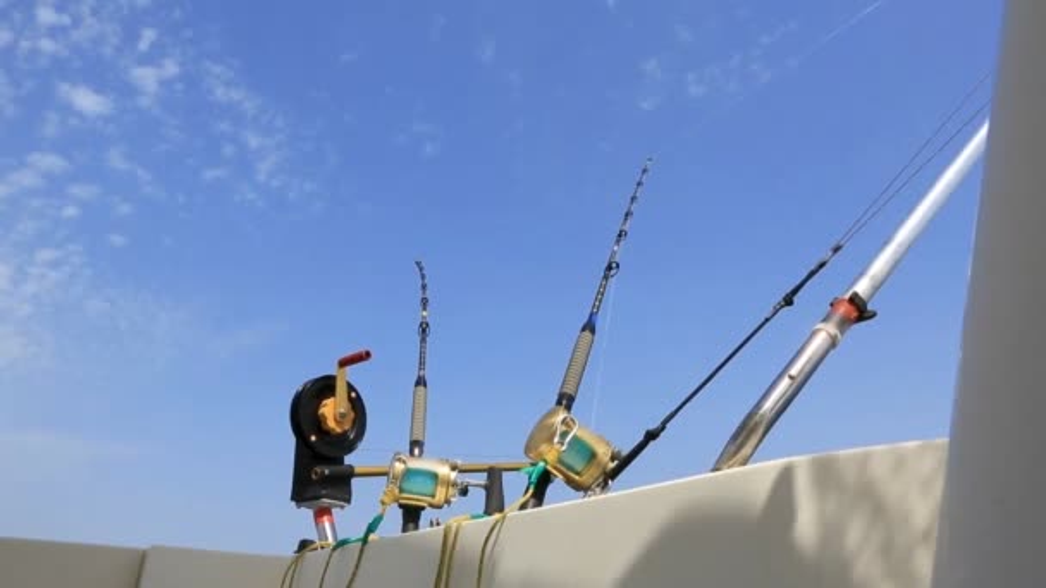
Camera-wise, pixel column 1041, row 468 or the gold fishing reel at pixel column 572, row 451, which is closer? pixel column 1041, row 468
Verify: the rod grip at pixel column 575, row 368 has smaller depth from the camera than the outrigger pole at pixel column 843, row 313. No
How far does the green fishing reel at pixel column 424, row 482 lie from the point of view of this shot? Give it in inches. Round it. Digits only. 117
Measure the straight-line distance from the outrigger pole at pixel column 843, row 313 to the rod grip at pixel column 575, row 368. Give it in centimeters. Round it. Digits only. 64
